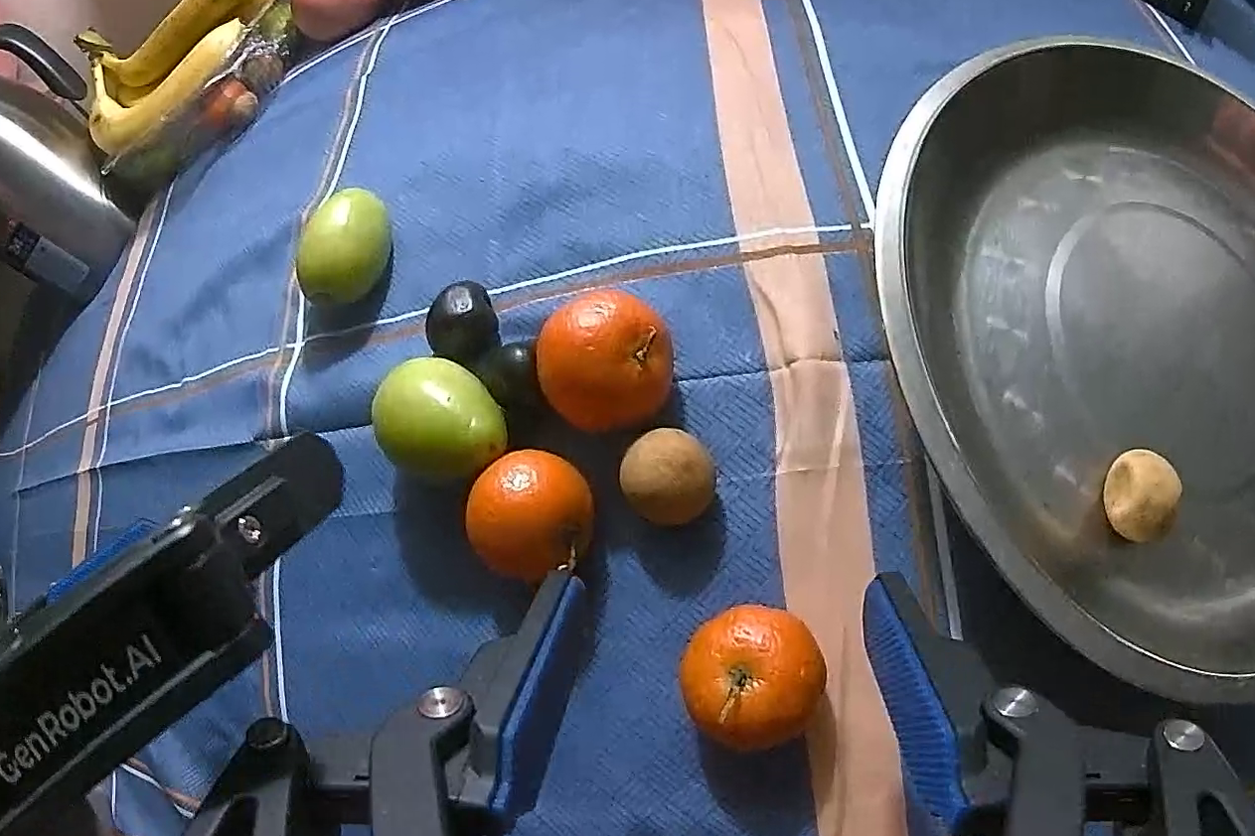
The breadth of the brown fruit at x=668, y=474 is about 2.6 cm.
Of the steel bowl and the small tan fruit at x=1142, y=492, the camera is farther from the steel bowl.
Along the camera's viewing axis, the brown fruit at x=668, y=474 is 15.8 cm out.
